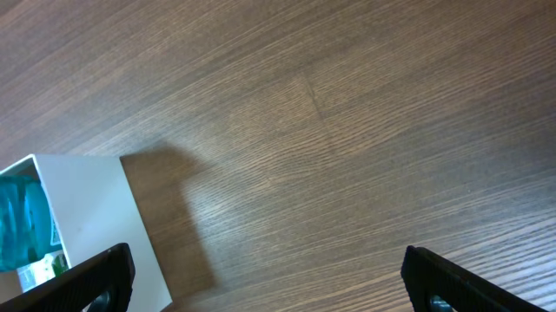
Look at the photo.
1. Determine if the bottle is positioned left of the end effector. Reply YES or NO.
YES
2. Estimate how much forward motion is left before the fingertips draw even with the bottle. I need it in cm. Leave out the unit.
10.7
